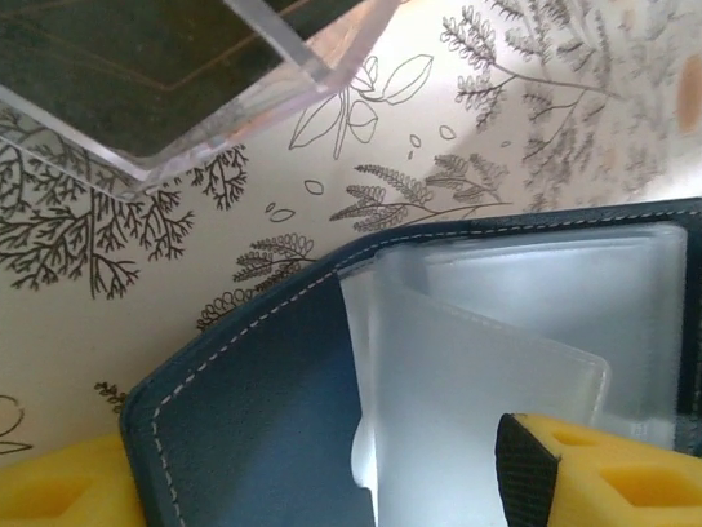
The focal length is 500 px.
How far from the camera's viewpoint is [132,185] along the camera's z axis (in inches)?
3.26

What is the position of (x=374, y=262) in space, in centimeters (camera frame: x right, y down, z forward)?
(0.6, 0.0, 12.7)

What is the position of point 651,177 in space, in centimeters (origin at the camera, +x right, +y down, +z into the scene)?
(14.5, -4.2, 24.5)

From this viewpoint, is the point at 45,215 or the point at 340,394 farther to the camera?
the point at 340,394

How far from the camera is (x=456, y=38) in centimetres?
13.5

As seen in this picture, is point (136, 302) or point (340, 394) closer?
point (136, 302)

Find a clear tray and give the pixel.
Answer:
(306, 66)

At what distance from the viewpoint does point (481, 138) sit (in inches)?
5.91

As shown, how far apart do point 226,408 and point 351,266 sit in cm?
4.5

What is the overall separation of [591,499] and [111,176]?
0.084 m

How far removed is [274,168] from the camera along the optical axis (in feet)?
0.342

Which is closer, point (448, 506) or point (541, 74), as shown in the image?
point (448, 506)

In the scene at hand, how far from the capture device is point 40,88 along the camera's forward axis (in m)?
0.064

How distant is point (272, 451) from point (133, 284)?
0.145 feet

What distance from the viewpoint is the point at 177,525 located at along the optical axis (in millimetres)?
82

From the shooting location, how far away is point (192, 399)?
87mm

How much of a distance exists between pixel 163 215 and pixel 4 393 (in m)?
0.038

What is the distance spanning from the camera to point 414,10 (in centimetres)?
12.3
